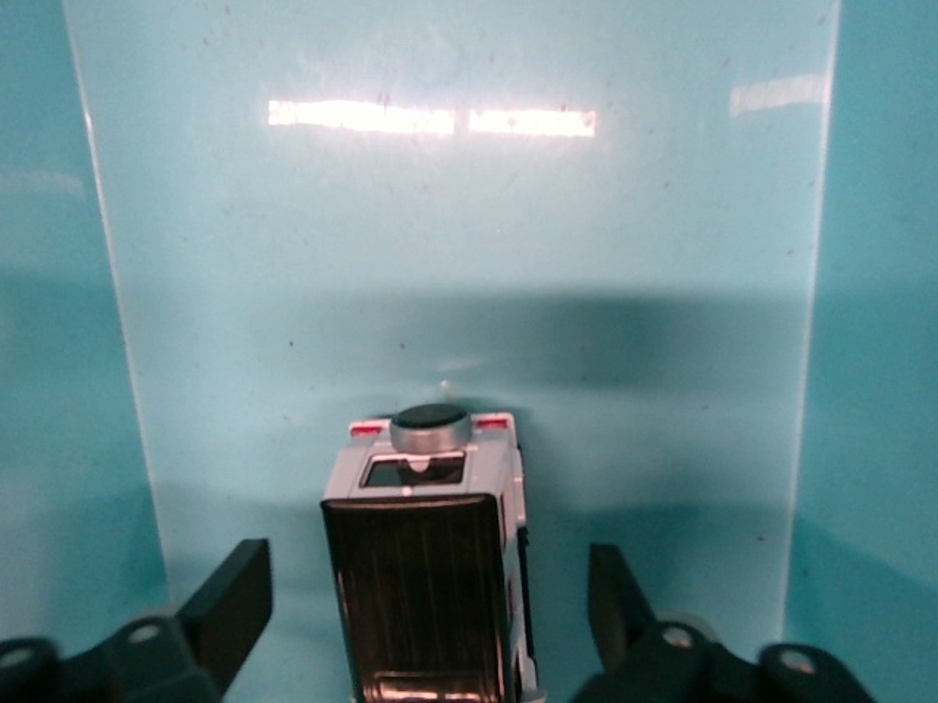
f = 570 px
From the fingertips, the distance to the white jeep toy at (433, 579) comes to 28 millimeters.
